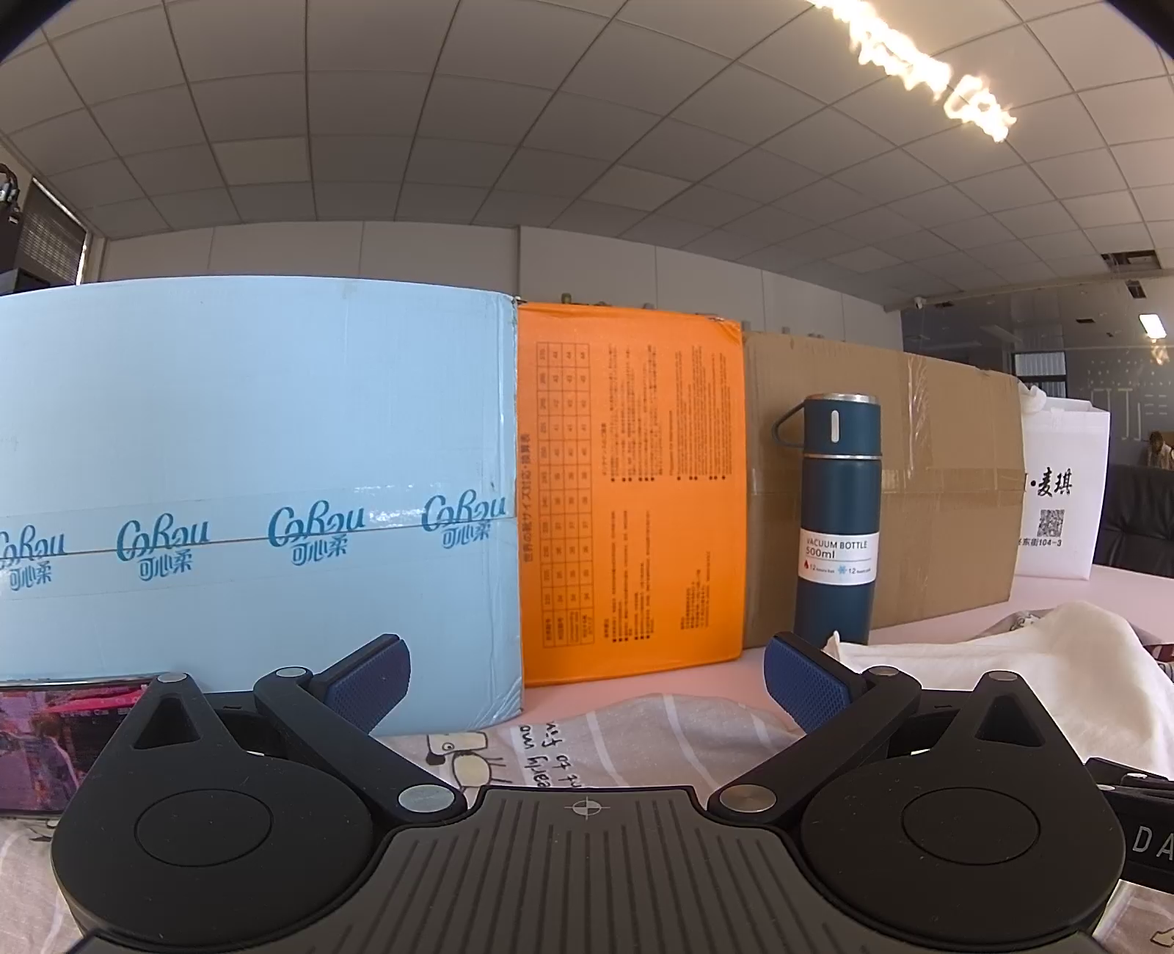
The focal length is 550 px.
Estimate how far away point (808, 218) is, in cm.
335.7
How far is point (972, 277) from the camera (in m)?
3.80
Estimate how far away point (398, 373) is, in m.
0.28
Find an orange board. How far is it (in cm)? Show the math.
Location: (629, 398)
Endpoints: (631, 310), (631, 674)
Size in the image = 674 - 310 = 364 px
True size: about 27.6 cm
Distance from the camera = focal length * true size / size in the image = 550 * 27.6 / 364 = 41.7 cm
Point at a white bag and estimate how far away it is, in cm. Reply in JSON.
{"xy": [1054, 531], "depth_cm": 57.1}
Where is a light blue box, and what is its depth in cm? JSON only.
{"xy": [246, 478], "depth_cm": 23.4}
